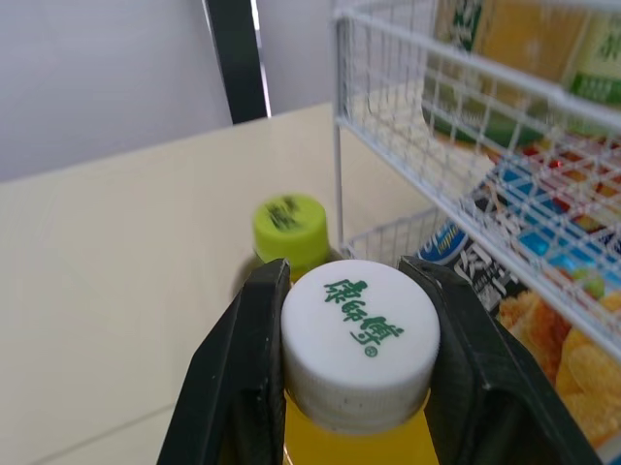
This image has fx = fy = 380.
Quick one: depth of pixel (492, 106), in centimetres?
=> 13.3
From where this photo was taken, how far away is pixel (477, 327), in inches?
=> 2.7
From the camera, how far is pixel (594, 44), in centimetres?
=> 15.1
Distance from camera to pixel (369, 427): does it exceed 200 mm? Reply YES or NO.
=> NO
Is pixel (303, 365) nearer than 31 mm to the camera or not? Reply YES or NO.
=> NO
